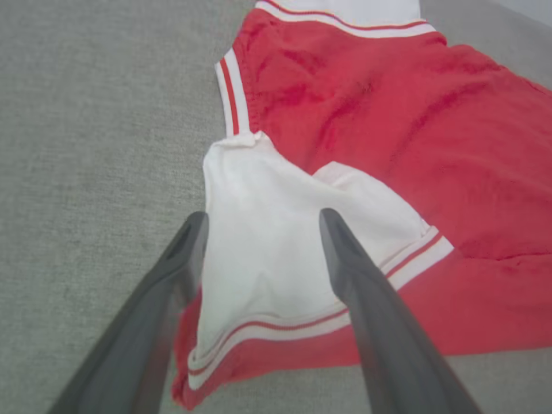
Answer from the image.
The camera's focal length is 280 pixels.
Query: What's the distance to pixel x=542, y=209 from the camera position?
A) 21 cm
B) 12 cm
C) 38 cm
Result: A)
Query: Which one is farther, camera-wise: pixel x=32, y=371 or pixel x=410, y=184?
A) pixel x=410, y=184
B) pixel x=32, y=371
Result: A)
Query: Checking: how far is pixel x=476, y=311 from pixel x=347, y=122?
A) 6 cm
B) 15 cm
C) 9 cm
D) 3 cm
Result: B)
